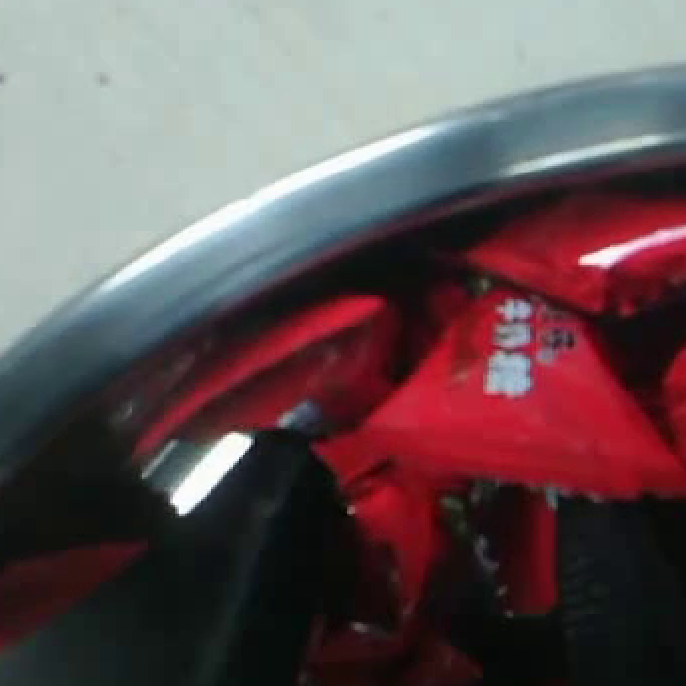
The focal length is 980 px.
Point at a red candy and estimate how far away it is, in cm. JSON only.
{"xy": [599, 252], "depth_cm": 9.6}
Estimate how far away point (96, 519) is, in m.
0.109
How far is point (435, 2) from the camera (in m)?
0.121
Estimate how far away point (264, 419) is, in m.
0.100
